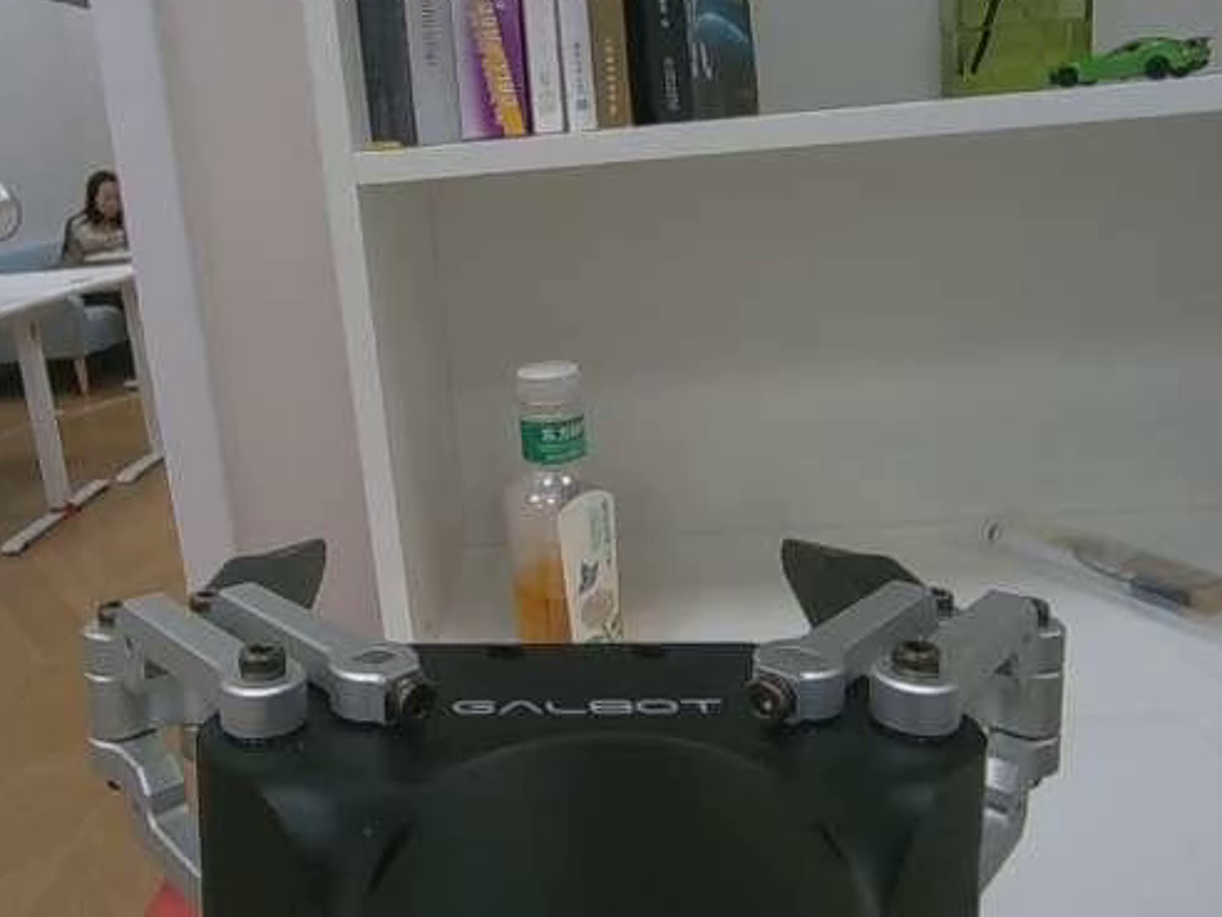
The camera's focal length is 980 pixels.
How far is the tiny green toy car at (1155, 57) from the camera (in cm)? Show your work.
True size ≈ 8.7 cm
Edge pixels: (1058, 66), (1211, 53)
Size in the image = √((1211 − 1058)² + (66 − 53)²) = 154 px
Depth = focal length × true size / size in the image = 980 × 8.7 / 154 = 55.4 cm
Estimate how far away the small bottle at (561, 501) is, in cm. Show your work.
True size ≈ 6.8 cm
Edge pixels: (506, 505), (611, 499)
Size in the image = √((611 − 506)² + (505 − 499)²) = 105 px
Depth = focal length × true size / size in the image = 980 × 6.8 / 105 = 63.5 cm
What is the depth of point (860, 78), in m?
0.742
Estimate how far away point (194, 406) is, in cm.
85.1
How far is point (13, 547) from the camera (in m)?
2.962
